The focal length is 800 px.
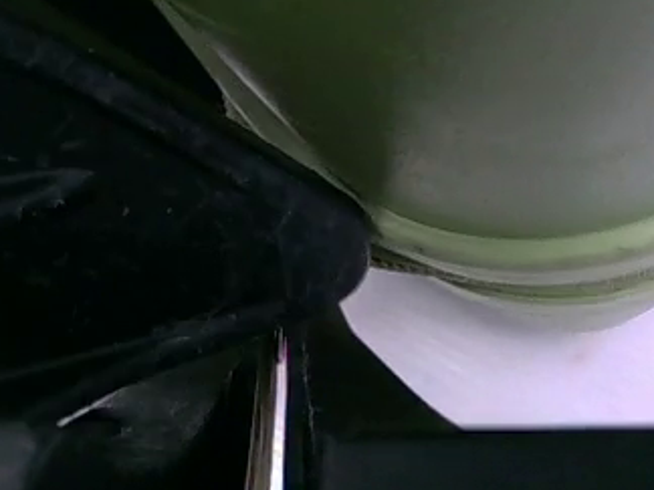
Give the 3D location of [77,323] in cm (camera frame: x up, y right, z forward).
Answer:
(-0.8, -2.6, 8.2)

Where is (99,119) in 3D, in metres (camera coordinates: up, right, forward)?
(0.012, -0.021, 0.073)

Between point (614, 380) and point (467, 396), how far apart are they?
4.1 cm

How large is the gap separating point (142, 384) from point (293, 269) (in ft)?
0.071

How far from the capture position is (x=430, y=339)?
9.47 inches

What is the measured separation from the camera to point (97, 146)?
0.244 ft

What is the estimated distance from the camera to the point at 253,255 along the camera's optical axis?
0.090 m

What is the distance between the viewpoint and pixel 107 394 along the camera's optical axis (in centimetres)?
8.6

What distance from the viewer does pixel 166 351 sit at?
9.0 centimetres

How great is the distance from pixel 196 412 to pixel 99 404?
12 mm

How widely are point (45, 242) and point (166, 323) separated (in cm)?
1.8

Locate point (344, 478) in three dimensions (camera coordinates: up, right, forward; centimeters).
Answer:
(-0.9, 0.1, 3.3)

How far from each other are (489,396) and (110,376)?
0.165 meters

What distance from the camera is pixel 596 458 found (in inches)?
1.33

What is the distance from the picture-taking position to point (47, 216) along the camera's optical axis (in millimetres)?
75

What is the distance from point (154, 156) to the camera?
7.8cm

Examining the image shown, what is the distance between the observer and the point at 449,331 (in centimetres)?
23.9
